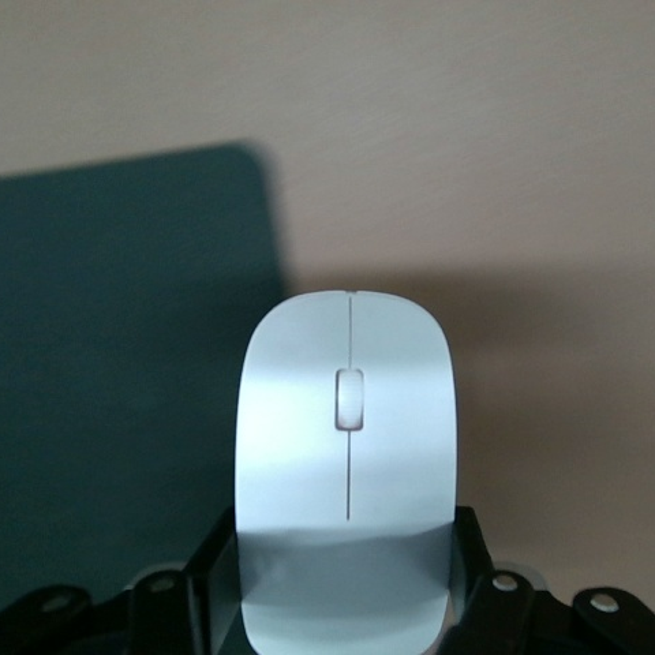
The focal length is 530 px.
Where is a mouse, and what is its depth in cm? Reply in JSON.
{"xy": [344, 449], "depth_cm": 13.7}
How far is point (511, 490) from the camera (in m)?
0.203
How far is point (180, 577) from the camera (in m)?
0.117
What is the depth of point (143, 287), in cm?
18.7
